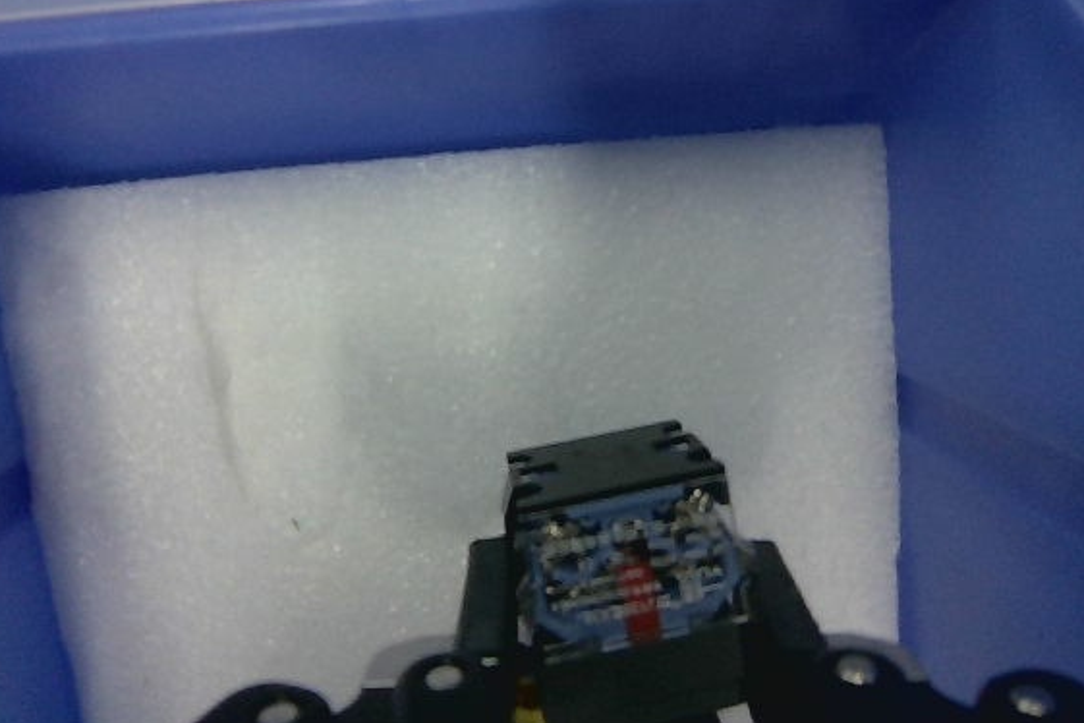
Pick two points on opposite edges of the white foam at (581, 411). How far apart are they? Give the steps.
Real size: about 18.5 cm
Endpoints: (34, 470), (890, 379)
Apparent size = sqrt((890 - 34)^2 + (470 - 379)^2) = 861 px
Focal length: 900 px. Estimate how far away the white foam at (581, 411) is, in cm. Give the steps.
Depth = focal length * real size / apparent size = 900 * 18.5 / 861 = 19.3 cm
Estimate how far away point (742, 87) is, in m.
0.175
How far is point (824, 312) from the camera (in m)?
0.195
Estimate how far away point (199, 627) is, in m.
0.196
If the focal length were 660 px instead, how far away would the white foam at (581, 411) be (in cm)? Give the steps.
Depth = focal length * real size / apparent size = 660 * 18.5 / 861 = 14.2 cm
